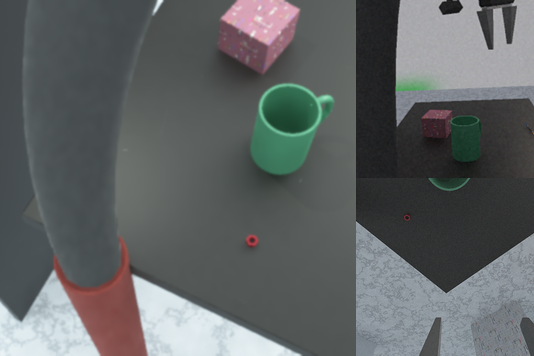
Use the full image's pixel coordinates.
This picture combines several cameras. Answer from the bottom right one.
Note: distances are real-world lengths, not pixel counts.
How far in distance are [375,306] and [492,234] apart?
1.81 meters

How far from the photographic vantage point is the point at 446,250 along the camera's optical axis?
0.42 m

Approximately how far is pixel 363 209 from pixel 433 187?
0.530 ft

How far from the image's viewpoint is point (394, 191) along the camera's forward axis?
34.0 cm

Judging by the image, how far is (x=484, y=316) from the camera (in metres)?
2.03

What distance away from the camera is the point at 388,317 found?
1.99m

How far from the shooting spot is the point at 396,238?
40.0cm

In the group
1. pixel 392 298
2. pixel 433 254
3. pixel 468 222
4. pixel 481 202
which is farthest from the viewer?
pixel 392 298

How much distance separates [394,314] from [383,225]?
5.832ft

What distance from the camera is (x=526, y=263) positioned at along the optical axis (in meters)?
1.59

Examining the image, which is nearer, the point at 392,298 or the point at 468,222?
the point at 468,222

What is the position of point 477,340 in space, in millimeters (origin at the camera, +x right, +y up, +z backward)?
(391, -884, -1899)

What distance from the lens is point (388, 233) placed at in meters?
0.39

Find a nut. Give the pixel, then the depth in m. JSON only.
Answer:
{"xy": [406, 218], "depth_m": 0.369}

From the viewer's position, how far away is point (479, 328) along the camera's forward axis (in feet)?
6.51

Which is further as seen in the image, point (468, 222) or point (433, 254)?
point (433, 254)

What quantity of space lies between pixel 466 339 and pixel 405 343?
0.89 meters

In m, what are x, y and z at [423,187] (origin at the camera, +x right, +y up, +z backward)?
(-0.045, 0.168, -0.336)
